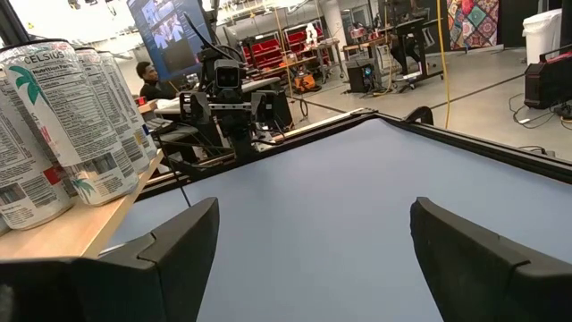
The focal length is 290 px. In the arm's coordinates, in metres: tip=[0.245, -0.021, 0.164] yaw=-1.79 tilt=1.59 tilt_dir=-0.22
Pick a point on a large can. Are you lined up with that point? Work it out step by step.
Large can: pixel (46, 74)
Where the gripper would land if lowered vertically: below the picture
Gap right in the picture ≈ -0.199 m
Gap up in the picture ≈ 0.162 m
Picture right, in the arm's axes = (cos(yaw), sin(yaw)) = (cos(-1.79), sin(-1.79)) = (-0.217, -0.976)
Picture up, in the arm's axes = (-sin(yaw), cos(yaw)) = (0.976, -0.217)
Move = gap right × picture right + gap up × picture up = -0.199 × (-0.217, -0.976) + 0.162 × (0.976, -0.217) = (0.201, 0.159) m
Target = tip + move = (0.245, -0.021) + (0.201, 0.159) = (0.446, 0.138) m
Length of the move = √(0.201² + 0.159²) = 0.256 m
Lined up (within 0.02 m)? 0.256 ≥ 0.02, so no
